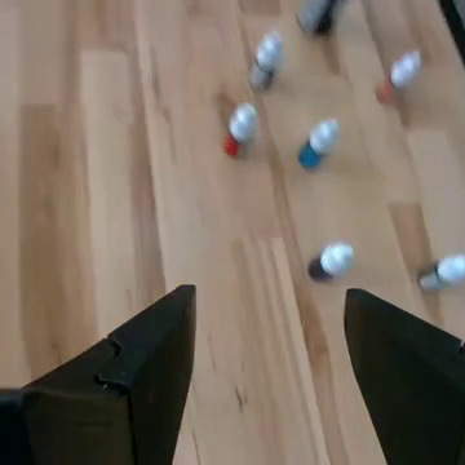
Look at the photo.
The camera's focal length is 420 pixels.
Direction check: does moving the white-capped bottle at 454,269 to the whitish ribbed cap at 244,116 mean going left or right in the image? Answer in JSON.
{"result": "left"}

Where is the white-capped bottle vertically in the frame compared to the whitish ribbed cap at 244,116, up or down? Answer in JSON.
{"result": "down"}

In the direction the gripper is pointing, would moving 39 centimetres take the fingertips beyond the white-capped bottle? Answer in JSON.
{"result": true}

